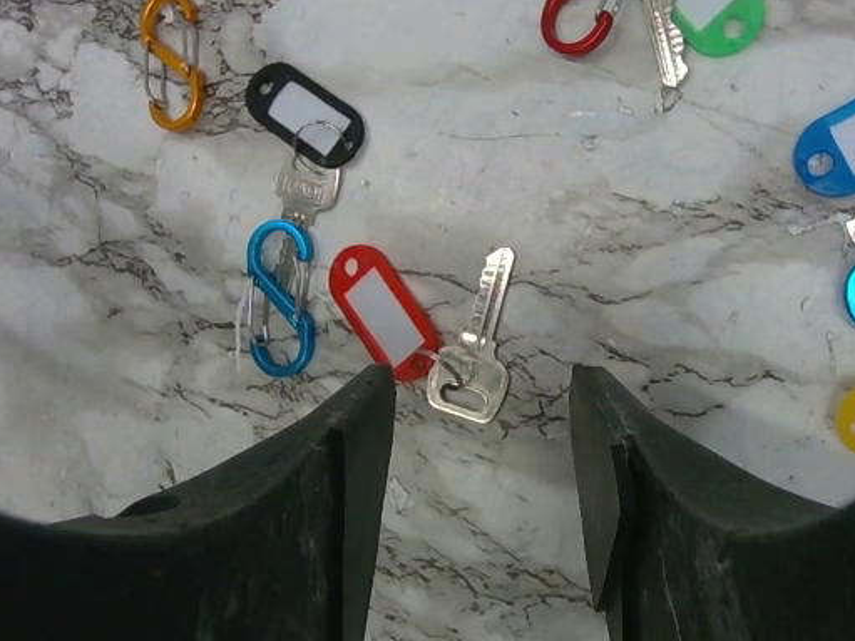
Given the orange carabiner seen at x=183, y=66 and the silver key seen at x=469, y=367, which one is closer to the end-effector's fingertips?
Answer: the silver key
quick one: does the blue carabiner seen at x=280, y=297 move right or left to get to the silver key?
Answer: right
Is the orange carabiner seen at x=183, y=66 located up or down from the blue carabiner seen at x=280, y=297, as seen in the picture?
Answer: up
